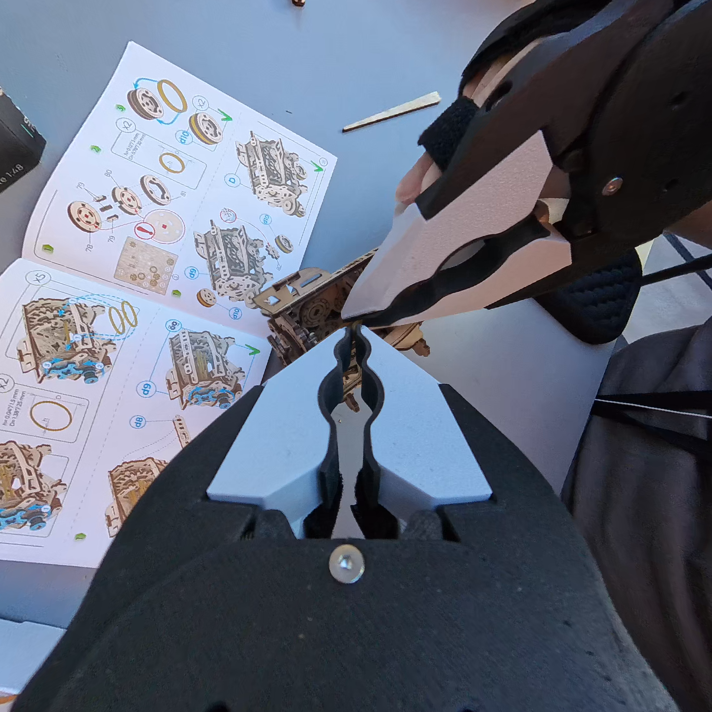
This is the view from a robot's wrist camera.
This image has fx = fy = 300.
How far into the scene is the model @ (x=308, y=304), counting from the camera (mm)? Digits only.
154
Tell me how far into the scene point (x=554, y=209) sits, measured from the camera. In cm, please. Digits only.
13.2
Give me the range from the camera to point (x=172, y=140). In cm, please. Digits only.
19.3
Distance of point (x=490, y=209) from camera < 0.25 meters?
Yes.
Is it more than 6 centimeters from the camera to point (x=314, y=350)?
Yes.
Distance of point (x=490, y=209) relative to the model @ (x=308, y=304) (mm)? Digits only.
90
